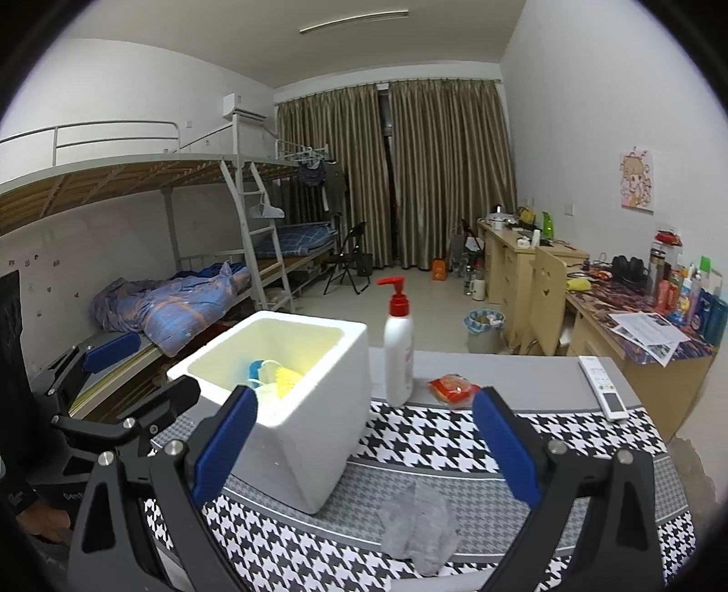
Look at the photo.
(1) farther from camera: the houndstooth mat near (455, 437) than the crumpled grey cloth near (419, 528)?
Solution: yes
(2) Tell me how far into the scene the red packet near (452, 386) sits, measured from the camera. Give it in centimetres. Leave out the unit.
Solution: 41.7
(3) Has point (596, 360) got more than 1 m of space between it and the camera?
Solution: no
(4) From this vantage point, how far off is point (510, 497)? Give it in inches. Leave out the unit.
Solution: 9.5
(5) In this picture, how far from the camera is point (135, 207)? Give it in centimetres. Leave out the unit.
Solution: 171.4
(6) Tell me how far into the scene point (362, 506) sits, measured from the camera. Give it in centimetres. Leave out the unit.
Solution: 26.3
